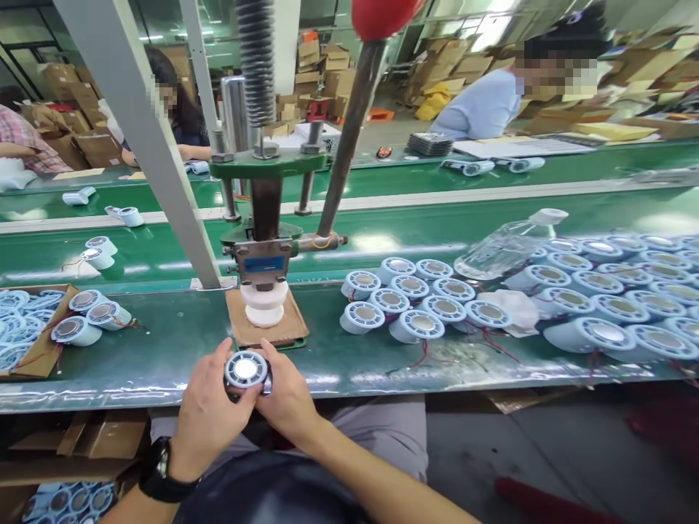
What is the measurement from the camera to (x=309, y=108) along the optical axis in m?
3.944

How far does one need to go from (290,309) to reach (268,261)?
0.209 meters

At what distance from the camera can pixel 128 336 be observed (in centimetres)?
29.3

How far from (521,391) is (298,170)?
0.994 metres

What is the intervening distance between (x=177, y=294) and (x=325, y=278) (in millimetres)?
323

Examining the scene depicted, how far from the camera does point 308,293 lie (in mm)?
476

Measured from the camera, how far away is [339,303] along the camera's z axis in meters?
0.481

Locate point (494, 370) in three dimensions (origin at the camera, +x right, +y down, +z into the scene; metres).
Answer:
(0.201, 0.220, 0.475)

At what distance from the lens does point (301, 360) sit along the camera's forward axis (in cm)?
37.0

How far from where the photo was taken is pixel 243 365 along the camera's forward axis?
28.9cm

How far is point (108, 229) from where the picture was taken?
19.60 inches

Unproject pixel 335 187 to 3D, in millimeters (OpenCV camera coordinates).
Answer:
(-12, -86, 216)

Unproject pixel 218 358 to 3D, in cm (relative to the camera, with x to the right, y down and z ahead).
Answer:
(-14.6, 15.6, 23.9)

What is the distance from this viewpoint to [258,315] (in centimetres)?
34.6

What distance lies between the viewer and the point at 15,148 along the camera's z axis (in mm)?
490

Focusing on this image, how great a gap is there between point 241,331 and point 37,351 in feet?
1.040
